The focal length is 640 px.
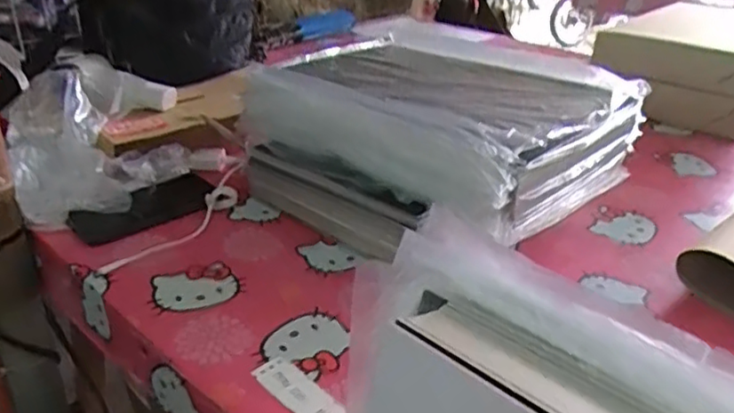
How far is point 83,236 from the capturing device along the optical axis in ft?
2.417

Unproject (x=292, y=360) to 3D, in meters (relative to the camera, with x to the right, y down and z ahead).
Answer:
(-0.062, 0.129, 0.533)

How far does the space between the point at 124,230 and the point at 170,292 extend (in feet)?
0.508

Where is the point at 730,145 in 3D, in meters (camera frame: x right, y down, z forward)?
(0.560, -0.094, 0.983)

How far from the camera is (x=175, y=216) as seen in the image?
735 mm

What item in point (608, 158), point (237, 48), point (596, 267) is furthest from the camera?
point (237, 48)

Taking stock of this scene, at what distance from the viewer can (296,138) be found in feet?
2.525

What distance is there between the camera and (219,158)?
86.3 centimetres

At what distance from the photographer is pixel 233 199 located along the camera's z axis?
29.31 inches

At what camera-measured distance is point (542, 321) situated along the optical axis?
0.899ft

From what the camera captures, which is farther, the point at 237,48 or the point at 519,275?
the point at 237,48

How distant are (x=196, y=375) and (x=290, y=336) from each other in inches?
3.30

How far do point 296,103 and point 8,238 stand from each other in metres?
0.350

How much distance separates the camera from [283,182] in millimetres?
726

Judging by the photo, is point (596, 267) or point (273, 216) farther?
point (273, 216)

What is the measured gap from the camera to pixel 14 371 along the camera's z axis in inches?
30.24

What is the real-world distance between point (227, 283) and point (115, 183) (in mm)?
241

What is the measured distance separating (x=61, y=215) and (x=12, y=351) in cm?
17.7

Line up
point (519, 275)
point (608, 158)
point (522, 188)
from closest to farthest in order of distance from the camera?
point (519, 275), point (522, 188), point (608, 158)

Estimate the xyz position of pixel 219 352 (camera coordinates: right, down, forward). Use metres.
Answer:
(-0.126, 0.124, 0.545)

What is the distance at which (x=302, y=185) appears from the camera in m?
0.721

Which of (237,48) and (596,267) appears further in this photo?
(237,48)

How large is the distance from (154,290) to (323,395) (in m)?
0.212
